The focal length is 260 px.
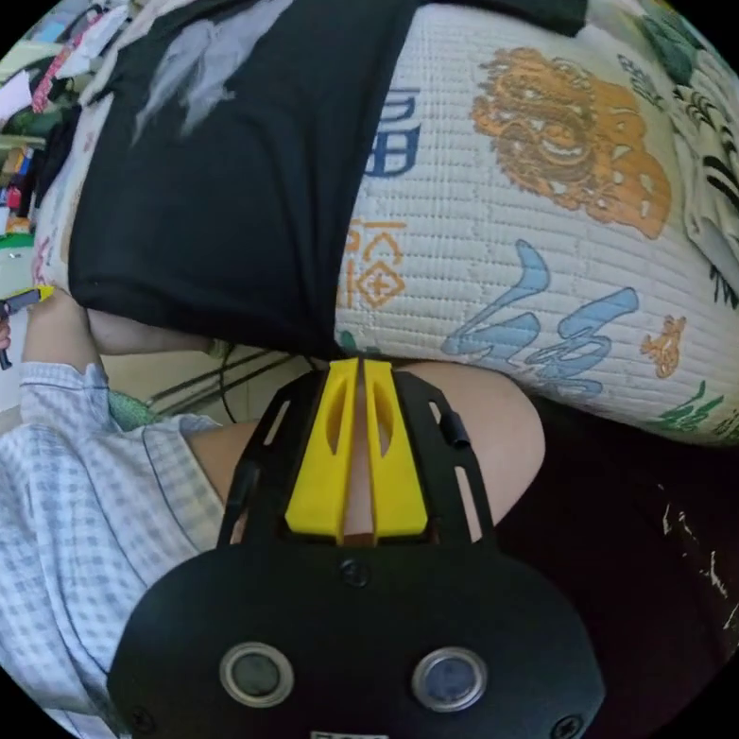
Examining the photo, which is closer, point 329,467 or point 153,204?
point 329,467

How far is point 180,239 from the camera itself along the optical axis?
0.634 feet

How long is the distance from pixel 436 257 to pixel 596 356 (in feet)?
0.459

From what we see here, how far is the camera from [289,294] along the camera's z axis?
197mm

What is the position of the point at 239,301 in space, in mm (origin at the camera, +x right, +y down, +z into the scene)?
(-114, -60, 212)

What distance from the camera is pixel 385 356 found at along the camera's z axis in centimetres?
21.6

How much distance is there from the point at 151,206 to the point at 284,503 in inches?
12.43

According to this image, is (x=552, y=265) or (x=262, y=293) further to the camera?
(x=262, y=293)

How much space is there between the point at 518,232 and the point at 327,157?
0.137 metres

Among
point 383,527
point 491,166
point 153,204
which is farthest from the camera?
point 153,204

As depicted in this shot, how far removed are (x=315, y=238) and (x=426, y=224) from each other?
0.077m

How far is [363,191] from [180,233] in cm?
17.7

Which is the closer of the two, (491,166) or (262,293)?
(491,166)

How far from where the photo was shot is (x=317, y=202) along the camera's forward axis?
0.523ft

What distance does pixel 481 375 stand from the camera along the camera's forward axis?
7.05 inches

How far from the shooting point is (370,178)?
0.150m

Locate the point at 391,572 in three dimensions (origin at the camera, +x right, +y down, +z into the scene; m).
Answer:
(0.005, 0.041, 0.044)

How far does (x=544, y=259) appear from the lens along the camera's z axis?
139 mm

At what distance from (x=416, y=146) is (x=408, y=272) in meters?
0.090

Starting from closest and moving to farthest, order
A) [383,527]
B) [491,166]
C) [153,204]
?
[383,527], [491,166], [153,204]

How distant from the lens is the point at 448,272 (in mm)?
157

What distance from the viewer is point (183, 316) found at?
0.251 m

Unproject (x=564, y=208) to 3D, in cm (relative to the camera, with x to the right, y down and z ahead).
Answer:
(12.9, -10.5, 12.7)
